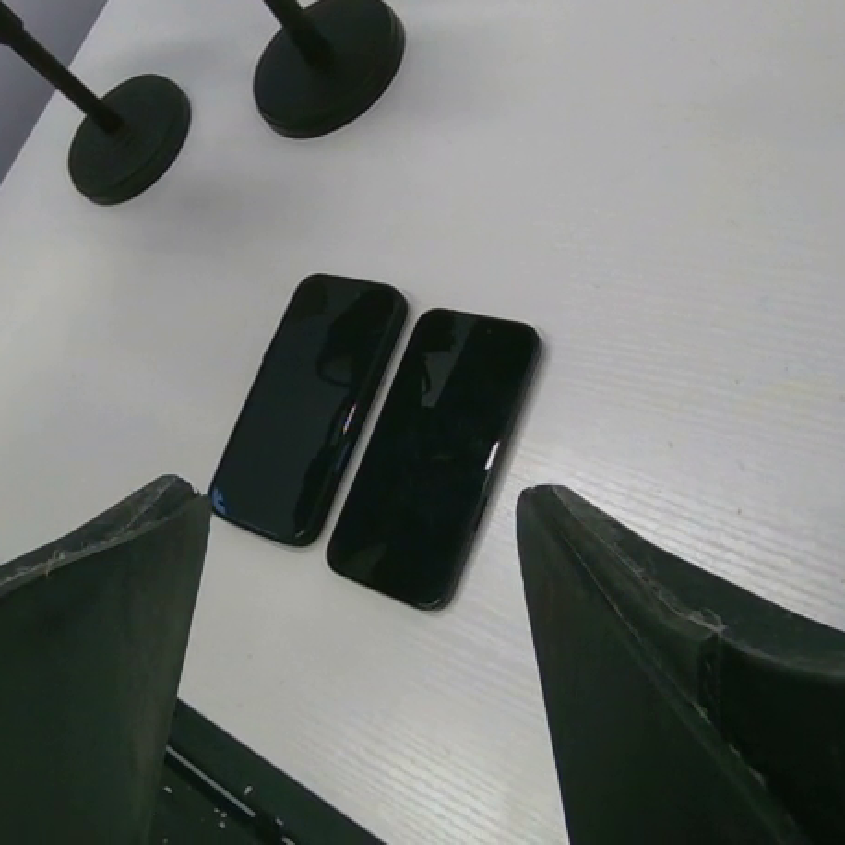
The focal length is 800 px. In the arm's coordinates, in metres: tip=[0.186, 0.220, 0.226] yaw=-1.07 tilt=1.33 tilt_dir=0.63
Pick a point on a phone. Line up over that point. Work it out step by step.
Phone: pixel (403, 535)
Where the gripper would land: (616, 642)
Gap right in the picture ≈ -0.094 m
Gap up in the picture ≈ 0.055 m
Picture right, in the arm's axes = (cos(yaw), sin(yaw)) = (cos(-1.07), sin(-1.07)) = (0.480, -0.877)
Picture up, in the arm's axes = (-sin(yaw), cos(yaw)) = (0.877, 0.480)
Move = gap right × picture right + gap up × picture up = -0.094 × (0.480, -0.877) + 0.055 × (0.877, 0.480) = (0.003, 0.109) m
Goal = tip + move = (0.186, 0.220) + (0.003, 0.109) = (0.189, 0.329) m
Length of the move = √(0.003² + 0.109²) = 0.109 m
Lined up before moving (within 0.02 m)? 0.109 ≥ 0.02, so no
